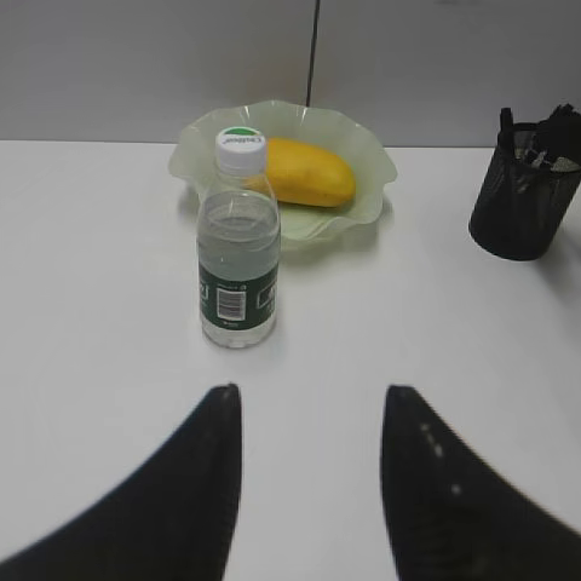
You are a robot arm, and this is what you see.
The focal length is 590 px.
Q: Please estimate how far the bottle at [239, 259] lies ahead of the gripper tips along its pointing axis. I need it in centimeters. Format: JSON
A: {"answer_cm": 27.9}
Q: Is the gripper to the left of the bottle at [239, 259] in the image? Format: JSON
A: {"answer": false}
